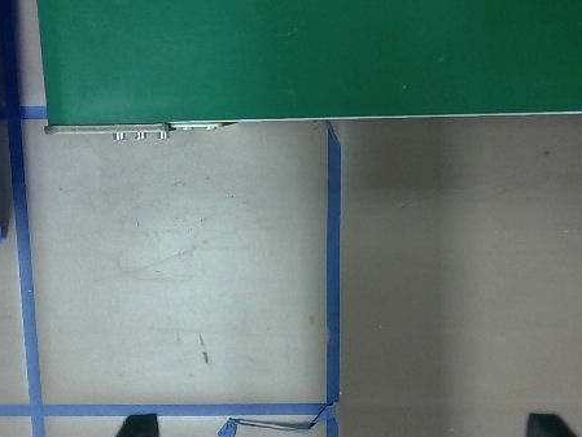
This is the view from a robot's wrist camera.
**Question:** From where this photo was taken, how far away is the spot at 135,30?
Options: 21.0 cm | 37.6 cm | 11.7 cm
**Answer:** 37.6 cm

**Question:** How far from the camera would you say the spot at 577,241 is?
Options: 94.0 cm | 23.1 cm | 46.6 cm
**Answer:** 46.6 cm

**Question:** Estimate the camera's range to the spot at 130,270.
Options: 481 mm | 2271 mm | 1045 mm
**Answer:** 481 mm

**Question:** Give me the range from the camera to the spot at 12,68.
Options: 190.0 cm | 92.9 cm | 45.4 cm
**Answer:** 45.4 cm

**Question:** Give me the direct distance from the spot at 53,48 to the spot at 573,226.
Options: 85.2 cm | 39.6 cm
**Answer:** 39.6 cm

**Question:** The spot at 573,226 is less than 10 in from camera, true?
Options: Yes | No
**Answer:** No

